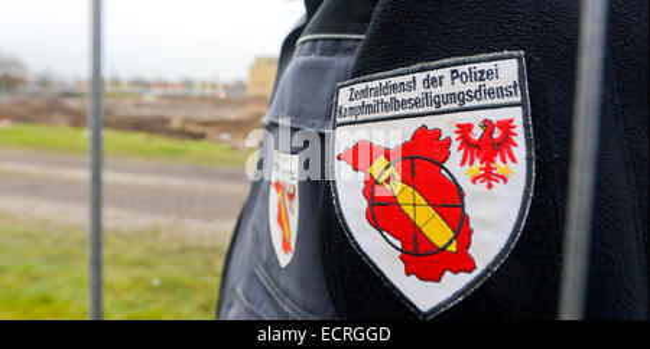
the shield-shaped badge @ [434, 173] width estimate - 2.9 inches
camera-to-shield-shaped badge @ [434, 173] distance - 11.7 inches
